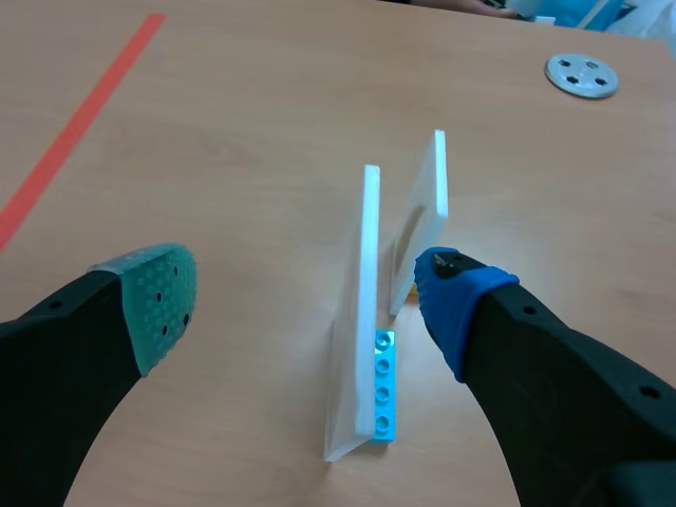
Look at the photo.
Farther one, the small blue studded brick @ (385, 387) or the spot at (660, 31)? -> Of the pair the small blue studded brick @ (385, 387) and the spot at (660, 31), the one farther out is the spot at (660, 31).
Please tell me whether the spot at (397, 231) or the spot at (631, 376) is farther from the camera. -> In this photo, of the spot at (397, 231) and the spot at (631, 376), the more distant one is the spot at (397, 231).
How far is the spot at (638, 231) from the small blue studded brick @ (385, 387)? -> The vector from the spot at (638, 231) to the small blue studded brick @ (385, 387) has a length of 27.6cm.
quick check: the spot at (292, 148) or the spot at (198, 254) closer to cam? -> Weighing the spot at (292, 148) against the spot at (198, 254) for camera distance, the nearer is the spot at (198, 254).
the spot at (371, 329) vs the spot at (638, 231), which is further away -> Of the spot at (371, 329) and the spot at (638, 231), the camera is farther from the spot at (638, 231).
